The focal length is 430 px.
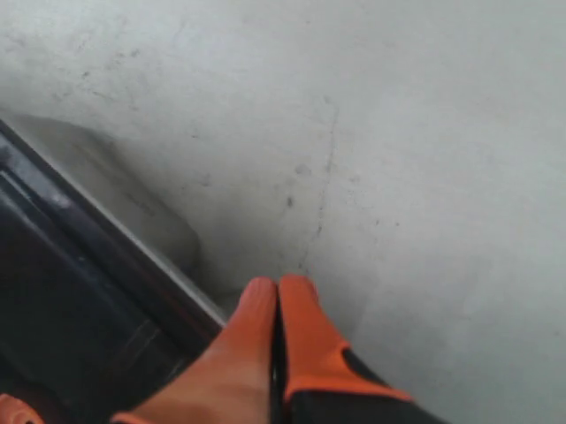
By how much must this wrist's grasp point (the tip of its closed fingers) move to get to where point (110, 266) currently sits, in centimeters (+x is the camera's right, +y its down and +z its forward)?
(-4.9, -1.1, 0.9)

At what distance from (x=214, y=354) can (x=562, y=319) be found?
0.145 meters

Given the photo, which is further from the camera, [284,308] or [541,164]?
[541,164]

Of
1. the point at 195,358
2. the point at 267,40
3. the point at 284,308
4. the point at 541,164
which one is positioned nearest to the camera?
the point at 284,308

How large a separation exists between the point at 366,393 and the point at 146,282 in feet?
0.261

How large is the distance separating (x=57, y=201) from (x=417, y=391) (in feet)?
0.505

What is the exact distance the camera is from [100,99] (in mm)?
208

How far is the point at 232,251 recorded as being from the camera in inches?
7.75

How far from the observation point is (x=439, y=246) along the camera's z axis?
173 mm

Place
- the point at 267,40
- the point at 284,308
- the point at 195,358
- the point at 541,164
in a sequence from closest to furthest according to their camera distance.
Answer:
the point at 284,308
the point at 195,358
the point at 541,164
the point at 267,40

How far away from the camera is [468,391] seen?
17.5 centimetres

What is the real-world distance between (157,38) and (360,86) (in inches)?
3.69

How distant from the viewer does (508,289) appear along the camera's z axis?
16.7cm

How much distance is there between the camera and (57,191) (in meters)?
0.131

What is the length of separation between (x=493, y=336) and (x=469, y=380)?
20mm

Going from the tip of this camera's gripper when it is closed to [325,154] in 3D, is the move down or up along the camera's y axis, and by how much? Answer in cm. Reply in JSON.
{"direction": "up", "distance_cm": 4.8}

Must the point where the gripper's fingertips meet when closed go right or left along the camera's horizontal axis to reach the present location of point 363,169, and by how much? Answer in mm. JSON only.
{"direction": "right", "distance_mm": 34}

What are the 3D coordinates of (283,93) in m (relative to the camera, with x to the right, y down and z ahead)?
(0.001, -0.042, 0.184)

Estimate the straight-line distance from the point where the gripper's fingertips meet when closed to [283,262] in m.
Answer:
0.071

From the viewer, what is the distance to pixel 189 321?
0.409ft

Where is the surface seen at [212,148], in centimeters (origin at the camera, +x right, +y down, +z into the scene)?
(-3.1, -2.0, 19.5)

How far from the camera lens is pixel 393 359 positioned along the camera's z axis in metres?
0.182

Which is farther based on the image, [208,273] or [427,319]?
[208,273]

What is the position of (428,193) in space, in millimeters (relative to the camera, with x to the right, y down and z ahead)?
(58, 0, 172)

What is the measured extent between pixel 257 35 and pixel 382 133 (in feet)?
0.219

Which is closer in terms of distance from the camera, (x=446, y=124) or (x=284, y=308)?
(x=284, y=308)

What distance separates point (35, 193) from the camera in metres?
0.132
